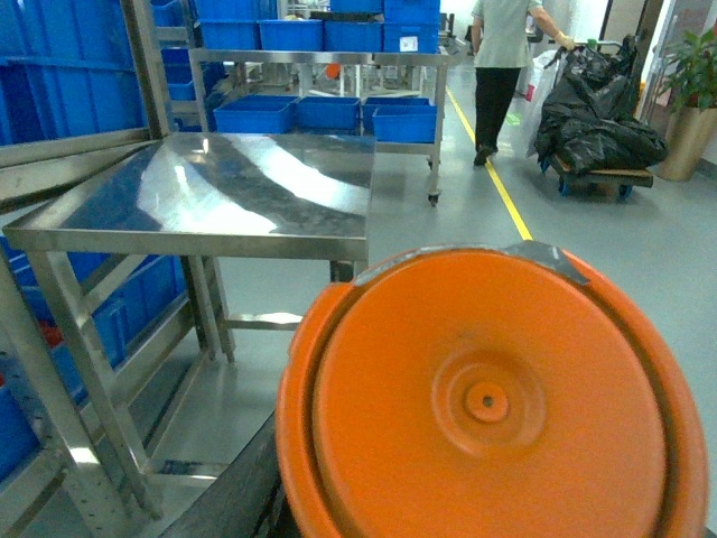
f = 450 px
farther of the point at <130, 138> and the orange cap at <493, 392> = point at <130, 138>
more remote of the point at <106, 44> and the point at <141, 307> = point at <141, 307>
nearest to cam (the point at <78, 38>|the point at <257, 141>) = point at <78, 38>
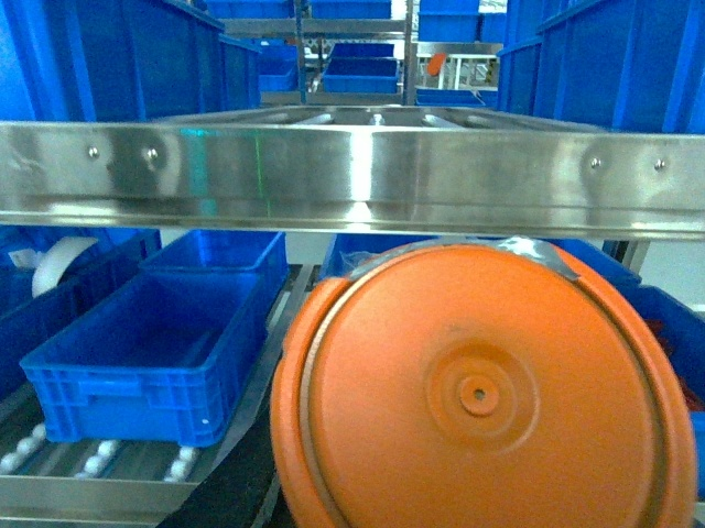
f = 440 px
farther of the point at <119, 53> and the orange cap at <479, 396> = point at <119, 53>
more remote of the point at <175, 446> and the point at <431, 366> = point at <175, 446>
nearest to cam (the point at <290, 307>|the point at <44, 454>) = point at <44, 454>
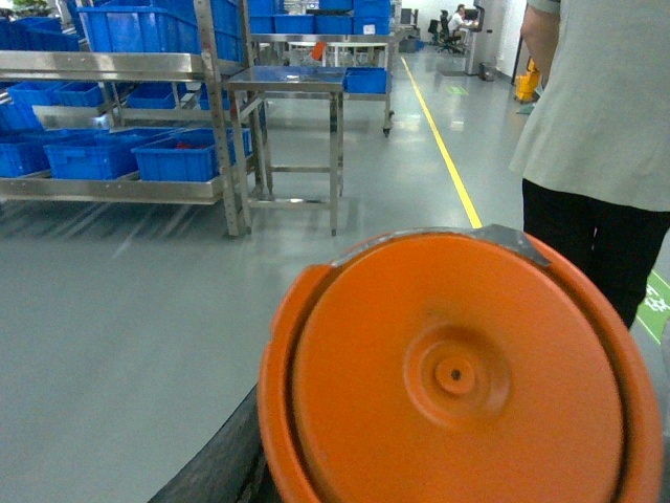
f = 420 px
farther of the orange cap at <455, 372> and the point at <121, 168> = point at <121, 168>
more remote of the point at <598, 224> and the point at <121, 165> = point at <121, 165>
nearest to cam (the point at <384, 257>|the point at <549, 58>) = point at <384, 257>
